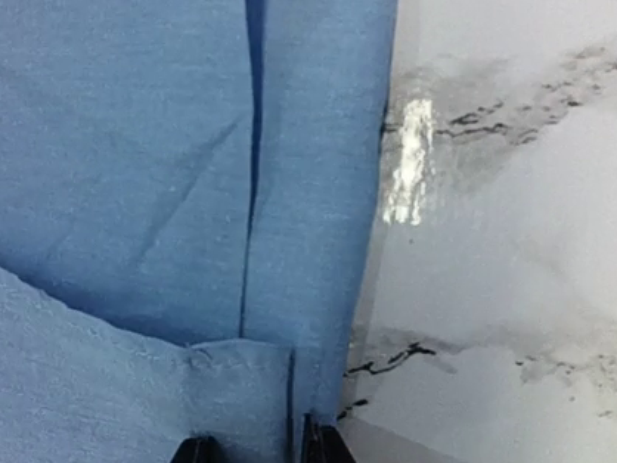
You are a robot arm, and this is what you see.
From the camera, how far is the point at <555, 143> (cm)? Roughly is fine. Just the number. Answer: 10
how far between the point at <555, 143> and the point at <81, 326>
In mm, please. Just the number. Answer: 106
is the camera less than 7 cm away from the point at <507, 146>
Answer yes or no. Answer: No.
